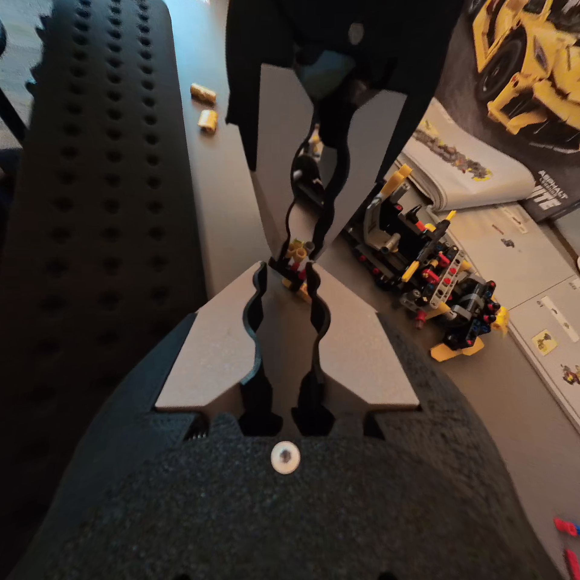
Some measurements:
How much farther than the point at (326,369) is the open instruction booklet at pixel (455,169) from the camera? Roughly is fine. around 245 millimeters
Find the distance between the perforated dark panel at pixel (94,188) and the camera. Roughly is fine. around 155 millimeters
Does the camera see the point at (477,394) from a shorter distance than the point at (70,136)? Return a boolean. false
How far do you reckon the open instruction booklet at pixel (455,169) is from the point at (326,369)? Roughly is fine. around 367 millimeters
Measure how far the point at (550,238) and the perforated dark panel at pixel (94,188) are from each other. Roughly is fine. around 538 millimeters
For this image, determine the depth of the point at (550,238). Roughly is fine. around 351 millimeters
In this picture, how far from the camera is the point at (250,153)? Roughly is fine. around 115 millimeters
